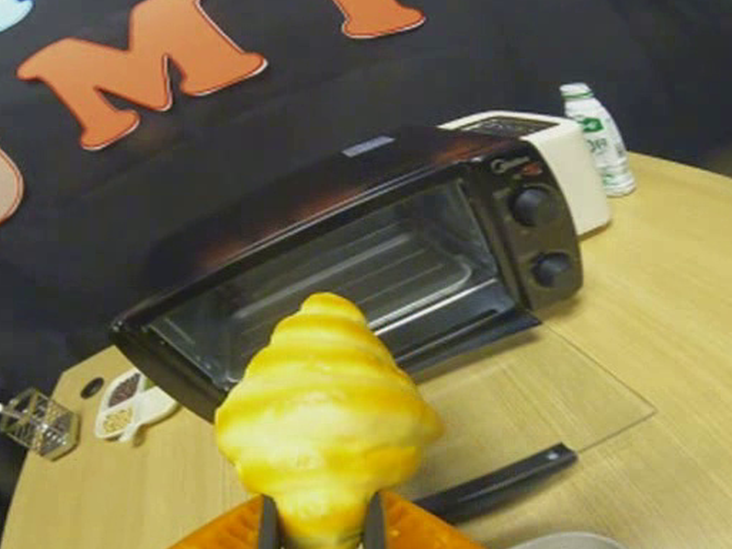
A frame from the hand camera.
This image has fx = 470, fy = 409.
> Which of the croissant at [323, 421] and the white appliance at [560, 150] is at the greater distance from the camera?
white appliance
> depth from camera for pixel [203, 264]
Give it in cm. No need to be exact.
34
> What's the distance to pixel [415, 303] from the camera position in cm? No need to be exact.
41
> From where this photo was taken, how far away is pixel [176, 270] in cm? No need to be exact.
36
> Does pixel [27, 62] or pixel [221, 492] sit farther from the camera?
pixel [27, 62]
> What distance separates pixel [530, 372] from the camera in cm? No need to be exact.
37
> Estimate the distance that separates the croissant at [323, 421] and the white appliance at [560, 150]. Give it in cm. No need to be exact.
44
